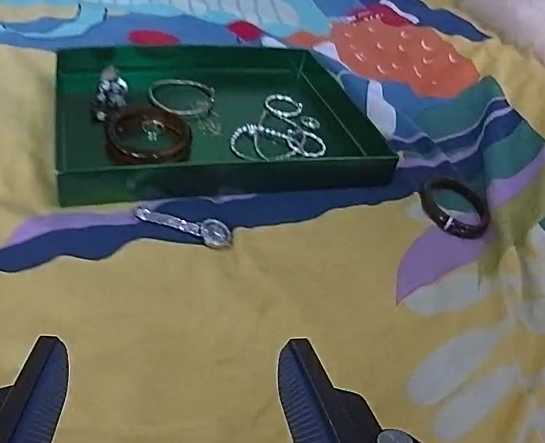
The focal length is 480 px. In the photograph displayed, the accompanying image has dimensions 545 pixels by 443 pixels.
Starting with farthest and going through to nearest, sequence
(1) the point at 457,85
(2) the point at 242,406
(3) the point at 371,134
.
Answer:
1. (1) the point at 457,85
2. (3) the point at 371,134
3. (2) the point at 242,406

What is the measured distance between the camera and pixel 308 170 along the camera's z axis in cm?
40.6

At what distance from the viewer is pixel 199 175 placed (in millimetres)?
371

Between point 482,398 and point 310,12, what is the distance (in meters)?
0.68

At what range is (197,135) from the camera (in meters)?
0.45

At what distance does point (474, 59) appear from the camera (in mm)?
571

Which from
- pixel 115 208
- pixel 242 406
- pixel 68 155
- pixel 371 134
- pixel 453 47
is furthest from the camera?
pixel 453 47

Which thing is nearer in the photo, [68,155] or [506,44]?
[68,155]

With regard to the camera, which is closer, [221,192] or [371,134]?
[221,192]

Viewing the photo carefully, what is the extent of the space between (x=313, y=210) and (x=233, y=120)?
13.7 cm

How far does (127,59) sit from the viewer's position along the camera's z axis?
1.636ft

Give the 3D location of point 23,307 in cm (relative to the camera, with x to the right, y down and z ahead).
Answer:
(-15.7, 5.6, 27.6)

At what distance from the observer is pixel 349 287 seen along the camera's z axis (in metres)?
0.34

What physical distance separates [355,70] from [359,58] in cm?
3.2

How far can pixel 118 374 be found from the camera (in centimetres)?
26.1

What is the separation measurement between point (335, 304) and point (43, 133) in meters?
0.29

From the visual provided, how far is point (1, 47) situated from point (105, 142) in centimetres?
25.5

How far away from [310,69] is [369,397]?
0.41 m

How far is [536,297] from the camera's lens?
36.1 cm

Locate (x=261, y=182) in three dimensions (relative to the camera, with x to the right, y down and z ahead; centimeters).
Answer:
(-0.8, -3.2, 39.8)

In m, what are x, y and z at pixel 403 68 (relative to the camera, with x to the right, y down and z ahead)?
(0.180, -0.199, 0.605)

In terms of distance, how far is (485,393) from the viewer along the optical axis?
0.29m

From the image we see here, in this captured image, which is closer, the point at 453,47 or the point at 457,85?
the point at 457,85
